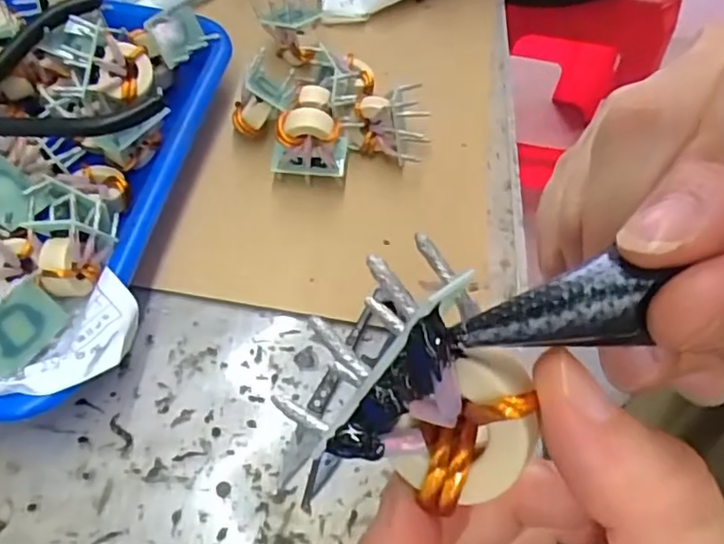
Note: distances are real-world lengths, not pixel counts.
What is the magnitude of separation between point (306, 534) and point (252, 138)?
0.205 meters

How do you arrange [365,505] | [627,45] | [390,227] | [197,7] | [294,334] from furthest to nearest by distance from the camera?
[627,45] → [197,7] → [390,227] → [294,334] → [365,505]

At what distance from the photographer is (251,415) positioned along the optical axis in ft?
0.910

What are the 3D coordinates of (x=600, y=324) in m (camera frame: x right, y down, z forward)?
(0.038, 0.008, 0.104)

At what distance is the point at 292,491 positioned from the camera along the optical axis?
26.1 cm

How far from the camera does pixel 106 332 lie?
25.1cm

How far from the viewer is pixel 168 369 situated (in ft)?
0.927

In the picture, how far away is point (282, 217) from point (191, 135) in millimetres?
64

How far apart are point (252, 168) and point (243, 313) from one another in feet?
0.288

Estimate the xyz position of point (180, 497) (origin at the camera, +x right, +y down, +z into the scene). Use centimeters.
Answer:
(-7.3, 9.0, 25.4)

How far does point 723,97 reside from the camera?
0.108 metres

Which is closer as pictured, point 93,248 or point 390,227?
point 93,248

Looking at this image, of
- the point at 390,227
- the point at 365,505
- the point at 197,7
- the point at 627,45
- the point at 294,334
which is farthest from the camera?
the point at 627,45

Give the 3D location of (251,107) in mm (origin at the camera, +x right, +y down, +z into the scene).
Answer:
(-59, -88, 337)

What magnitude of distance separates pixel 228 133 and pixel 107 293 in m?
0.131

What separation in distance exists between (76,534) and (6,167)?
170 mm

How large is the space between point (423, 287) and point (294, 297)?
0.064 m

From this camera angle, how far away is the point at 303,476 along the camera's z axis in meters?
0.265

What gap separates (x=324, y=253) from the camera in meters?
0.319

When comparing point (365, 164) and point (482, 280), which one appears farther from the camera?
point (365, 164)

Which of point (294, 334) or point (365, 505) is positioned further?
point (294, 334)

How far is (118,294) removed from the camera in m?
0.259

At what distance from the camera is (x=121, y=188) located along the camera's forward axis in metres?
0.307
